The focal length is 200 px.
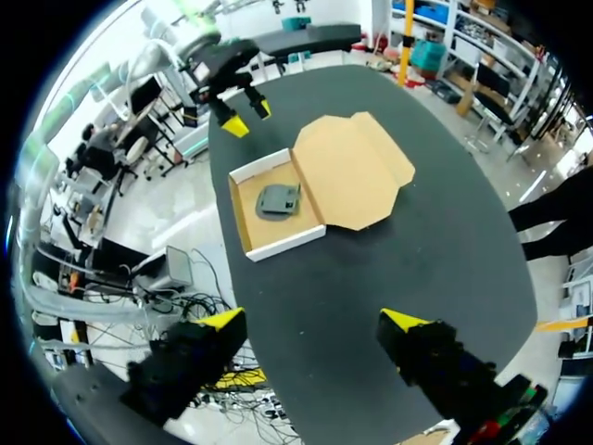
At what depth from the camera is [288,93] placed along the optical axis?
534mm

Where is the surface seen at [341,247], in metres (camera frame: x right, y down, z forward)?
(0.057, 0.018, 0.347)

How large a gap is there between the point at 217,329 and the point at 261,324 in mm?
270

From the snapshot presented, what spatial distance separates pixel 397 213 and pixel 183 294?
3.932 ft

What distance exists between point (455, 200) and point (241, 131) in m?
0.457

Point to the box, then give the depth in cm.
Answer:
(243, 220), 37.7 cm

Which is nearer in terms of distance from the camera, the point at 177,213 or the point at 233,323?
the point at 233,323

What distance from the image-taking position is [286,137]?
1.487 ft

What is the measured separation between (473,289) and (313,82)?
803 millimetres

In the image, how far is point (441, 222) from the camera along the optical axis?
0.339 meters

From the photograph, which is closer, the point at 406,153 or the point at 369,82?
the point at 406,153

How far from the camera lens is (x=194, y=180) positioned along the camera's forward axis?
1.458 m

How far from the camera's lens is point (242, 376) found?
0.883 meters

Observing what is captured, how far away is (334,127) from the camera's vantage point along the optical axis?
1.207ft

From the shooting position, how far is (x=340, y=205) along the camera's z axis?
0.325 meters

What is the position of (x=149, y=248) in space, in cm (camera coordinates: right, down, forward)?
(-143.4, 9.7, 129.7)

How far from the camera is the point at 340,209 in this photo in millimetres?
322

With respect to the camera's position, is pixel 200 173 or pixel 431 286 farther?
pixel 200 173
